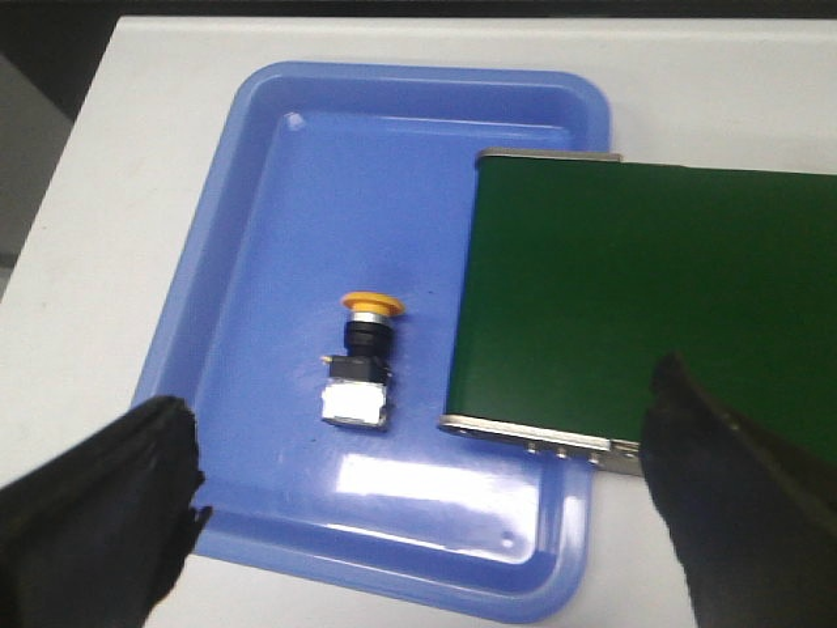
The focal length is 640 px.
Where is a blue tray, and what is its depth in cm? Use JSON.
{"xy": [338, 190], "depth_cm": 44.8}
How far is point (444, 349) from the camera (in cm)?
38.8
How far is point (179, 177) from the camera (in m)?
0.476
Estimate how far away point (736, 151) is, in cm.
41.7
